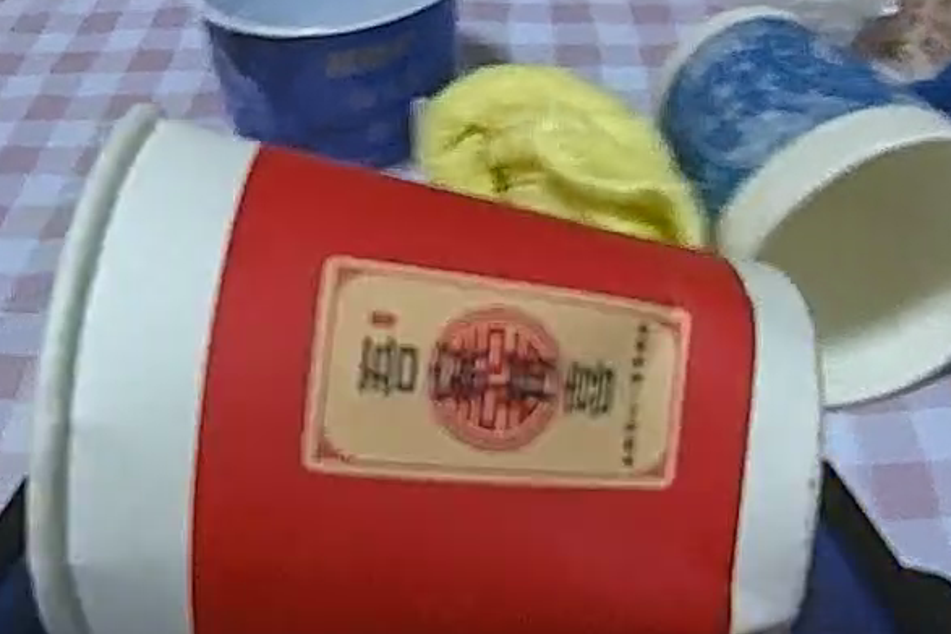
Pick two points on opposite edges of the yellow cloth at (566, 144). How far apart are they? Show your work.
Real size ≈ 5.9 cm
Endpoints: (420, 107), (679, 174)
Size in the image = √((679 − 420)² + (174 − 107)²) = 268 px
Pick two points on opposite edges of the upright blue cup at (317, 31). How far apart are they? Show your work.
Real size ≈ 6.8 cm
Endpoints: (203, 27), (457, 37)
Size in the image = √((457 − 203)² + (37 − 27)²) = 254 px
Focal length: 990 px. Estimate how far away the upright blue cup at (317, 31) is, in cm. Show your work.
Distance = focal length × real size / size in the image = 990 × 6.8 / 254 = 26.5 cm
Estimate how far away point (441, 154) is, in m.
0.216
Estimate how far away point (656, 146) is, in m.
0.205
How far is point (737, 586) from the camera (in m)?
0.098
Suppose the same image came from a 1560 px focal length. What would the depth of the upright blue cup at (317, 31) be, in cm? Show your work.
Distance = focal length × real size / size in the image = 1560 × 6.8 / 254 = 41.8 cm
